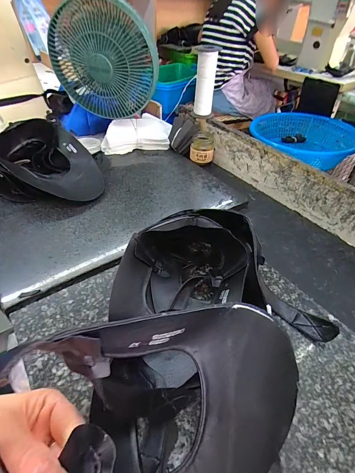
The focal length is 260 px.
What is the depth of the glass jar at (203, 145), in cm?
66.5
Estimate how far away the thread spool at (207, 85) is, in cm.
61.7
